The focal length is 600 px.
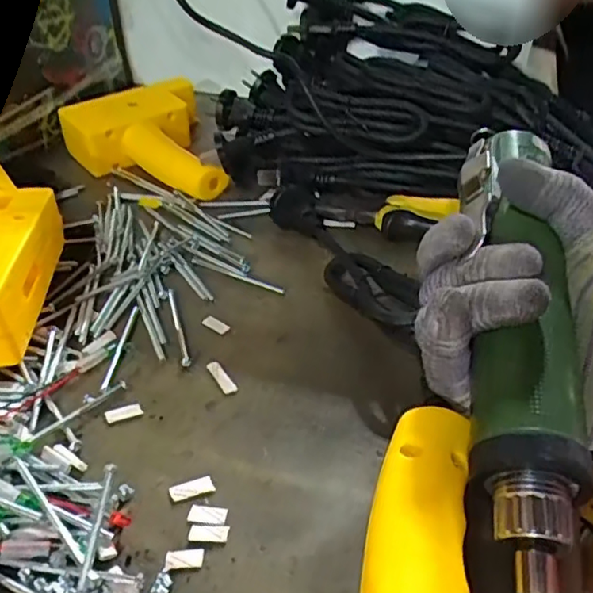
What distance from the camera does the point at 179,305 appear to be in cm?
37.6

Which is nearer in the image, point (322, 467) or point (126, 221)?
point (322, 467)

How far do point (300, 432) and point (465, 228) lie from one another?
5.13 inches

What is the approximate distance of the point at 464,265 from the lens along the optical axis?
0.25 meters

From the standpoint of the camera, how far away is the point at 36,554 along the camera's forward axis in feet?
0.81

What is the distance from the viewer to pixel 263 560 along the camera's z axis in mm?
249

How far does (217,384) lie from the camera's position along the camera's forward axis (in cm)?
32.6

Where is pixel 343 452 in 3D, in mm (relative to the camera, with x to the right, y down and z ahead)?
(23, 77, 293)

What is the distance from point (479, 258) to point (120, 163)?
35.8 centimetres

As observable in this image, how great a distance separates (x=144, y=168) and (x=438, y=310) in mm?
343

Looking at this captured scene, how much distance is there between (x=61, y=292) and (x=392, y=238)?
230mm

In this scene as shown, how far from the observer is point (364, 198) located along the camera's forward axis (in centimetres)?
46.9

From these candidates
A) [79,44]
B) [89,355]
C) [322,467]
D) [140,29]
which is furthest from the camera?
[140,29]

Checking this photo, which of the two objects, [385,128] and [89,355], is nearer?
[89,355]

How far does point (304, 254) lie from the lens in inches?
16.57

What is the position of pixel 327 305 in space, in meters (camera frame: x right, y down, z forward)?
(0.020, 0.006, 0.381)

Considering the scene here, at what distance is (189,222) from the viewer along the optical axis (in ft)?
1.46

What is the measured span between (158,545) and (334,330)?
6.40 inches

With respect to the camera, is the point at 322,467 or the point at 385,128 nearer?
the point at 322,467

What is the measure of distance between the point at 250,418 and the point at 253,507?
0.175 feet

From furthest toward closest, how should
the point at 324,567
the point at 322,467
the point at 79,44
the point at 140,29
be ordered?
1. the point at 140,29
2. the point at 79,44
3. the point at 322,467
4. the point at 324,567

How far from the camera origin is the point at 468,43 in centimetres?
47.6

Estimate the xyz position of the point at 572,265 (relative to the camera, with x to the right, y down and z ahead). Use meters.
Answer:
(0.119, -0.013, 0.257)
